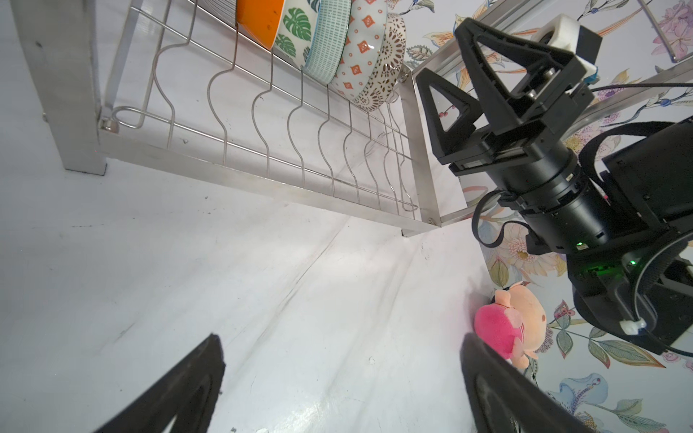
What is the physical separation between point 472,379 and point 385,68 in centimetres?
29.8

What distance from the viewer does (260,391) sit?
0.21 m

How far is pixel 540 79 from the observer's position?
0.568 feet

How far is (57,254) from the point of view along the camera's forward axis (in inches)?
6.06

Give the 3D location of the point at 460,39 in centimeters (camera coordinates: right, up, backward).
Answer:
(8.5, 11.5, -17.5)

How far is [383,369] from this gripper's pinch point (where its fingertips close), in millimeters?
250

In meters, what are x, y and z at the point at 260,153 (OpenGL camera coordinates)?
(-0.091, 0.059, -0.267)

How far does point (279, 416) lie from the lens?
0.692 feet

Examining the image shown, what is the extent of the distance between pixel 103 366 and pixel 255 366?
10.0 cm

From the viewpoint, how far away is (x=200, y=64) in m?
0.25

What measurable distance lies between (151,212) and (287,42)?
0.20 m

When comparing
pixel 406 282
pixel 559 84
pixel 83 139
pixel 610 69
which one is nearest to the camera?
pixel 83 139

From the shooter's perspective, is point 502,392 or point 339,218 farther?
point 339,218

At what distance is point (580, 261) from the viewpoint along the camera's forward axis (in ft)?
0.70

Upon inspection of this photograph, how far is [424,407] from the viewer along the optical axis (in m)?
0.33

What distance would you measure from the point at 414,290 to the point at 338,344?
0.542 ft

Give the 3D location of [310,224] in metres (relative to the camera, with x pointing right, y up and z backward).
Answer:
(-0.039, -0.015, -0.288)

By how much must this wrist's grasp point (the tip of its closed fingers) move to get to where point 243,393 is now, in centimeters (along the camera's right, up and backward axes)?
(-8.1, -8.9, -10.4)

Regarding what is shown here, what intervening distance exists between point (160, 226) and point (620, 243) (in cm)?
37.2

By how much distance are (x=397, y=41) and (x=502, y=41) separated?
144 mm

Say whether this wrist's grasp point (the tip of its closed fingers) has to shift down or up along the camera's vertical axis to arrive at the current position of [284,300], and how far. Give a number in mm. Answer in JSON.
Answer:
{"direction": "down", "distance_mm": 33}

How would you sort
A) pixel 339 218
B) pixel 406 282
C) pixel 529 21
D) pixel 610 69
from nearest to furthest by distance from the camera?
pixel 339 218 < pixel 406 282 < pixel 610 69 < pixel 529 21

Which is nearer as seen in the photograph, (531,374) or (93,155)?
(93,155)

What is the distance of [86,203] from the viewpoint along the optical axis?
0.17 metres

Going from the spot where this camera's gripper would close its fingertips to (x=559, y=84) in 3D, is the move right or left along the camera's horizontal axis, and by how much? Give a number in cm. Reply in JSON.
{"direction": "right", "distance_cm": 14.8}

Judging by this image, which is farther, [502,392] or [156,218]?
[156,218]

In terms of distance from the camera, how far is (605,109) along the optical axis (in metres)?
0.24
